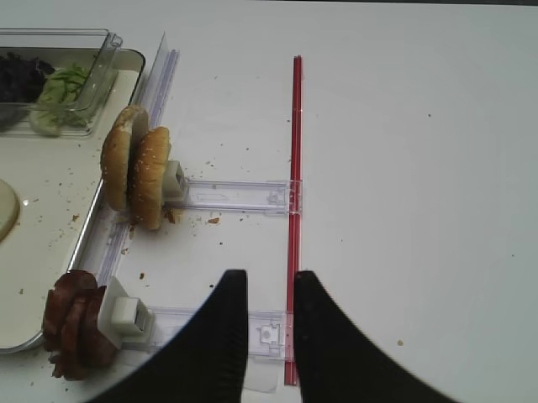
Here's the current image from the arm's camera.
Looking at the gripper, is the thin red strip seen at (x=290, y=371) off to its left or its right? Right.
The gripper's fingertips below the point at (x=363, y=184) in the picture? Yes.
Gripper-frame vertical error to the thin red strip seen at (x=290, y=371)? Down: 6.7 inches.
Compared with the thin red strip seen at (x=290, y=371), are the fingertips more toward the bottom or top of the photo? Top.
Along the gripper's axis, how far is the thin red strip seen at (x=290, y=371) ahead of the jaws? ~5.6 inches.
